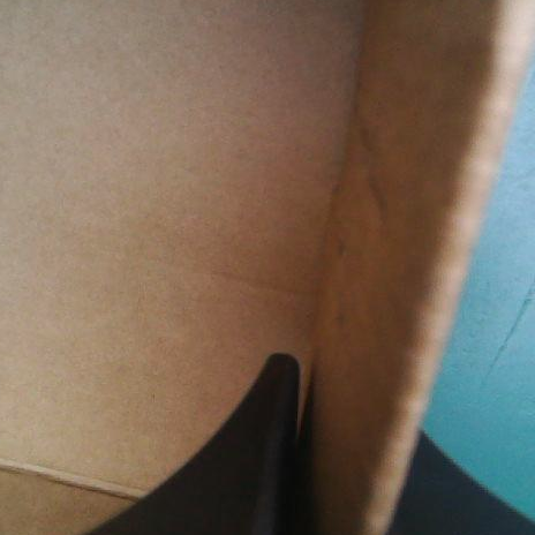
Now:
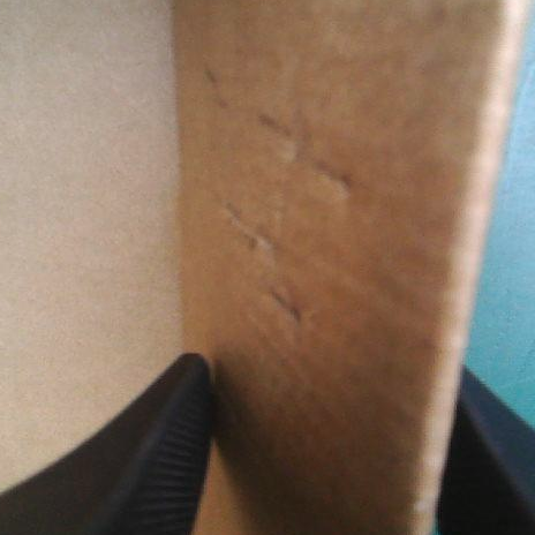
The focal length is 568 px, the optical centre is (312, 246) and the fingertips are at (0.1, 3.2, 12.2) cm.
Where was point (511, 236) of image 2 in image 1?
[496, 231]
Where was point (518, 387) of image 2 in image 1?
[488, 381]
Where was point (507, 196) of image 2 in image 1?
[497, 192]
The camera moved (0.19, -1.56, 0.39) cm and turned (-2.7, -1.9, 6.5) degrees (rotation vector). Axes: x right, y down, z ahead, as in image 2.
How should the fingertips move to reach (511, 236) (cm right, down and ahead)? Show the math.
Same point in image 1: (496, 231)
Lens distortion: small
Without the rotation = (496, 231) rotated by (2.7, 1.9, -6.5) degrees = (513, 182)
Parallax in y = 182 − 236 = -54 px
Pixels from centre = 182 − 246 = -64 px
Depth = (focal length × move down − pixels from centre × move ahead) ÷ parallax = (568 × (-1.56) − (-64) × 0.39) ÷ (-54) = (-886.08 − (-24.96)) ÷ (-54) = -861.12 ÷ (-54) = 15.9 cm
Right of the camera = (x − centre x) × depth ÷ focal length = (511 − 312) × 15.9 ÷ 568 = 5.6 cm
Down from the camera = (y − centre y) × depth ÷ focal length = (236 − 246) × 15.9 ÷ 568 = -0.3 cm
From the fingertips = (right, down, depth) − fingertips = (5.6, -0.3, 15.9) − (0.1, 3.2, 12.2) = (5.5, -3.5, 3.7) cm
Between the fingers? no
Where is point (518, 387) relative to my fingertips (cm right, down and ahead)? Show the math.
Same point in image 1: (488, 381)
Lens distortion: small
Without the rotation = (488, 381) rotated by (2.7, 1.9, -6.5) degrees = (520, 333)
Parallax in y = 333 − 387 = -54 px
Pixels from centre = 333 − 246 = 87 px
Depth = (focal length × move down − pixels from centre × move ahead) ÷ parallax = (568 × (-1.56) − 87 × 0.39) ÷ (-54) = (-886.08 − 33.93) ÷ (-54) = -920.01 ÷ (-54) = 17.0 cm
Right of the camera = (x − centre x) × depth ÷ focal length = (518 − 312) × 17.0 ÷ 568 = 6.2 cm
Down from the camera = (y − centre y) × depth ÷ focal length = (387 − 246) × 17.0 ÷ 568 = 4.2 cm
From the fingertips = (right, down, depth) − fingertips = (6.2, 4.2, 17.0) − (0.1, 3.2, 12.2) = (6.1, 1.0, 4.8) cm
Between the fingers? no
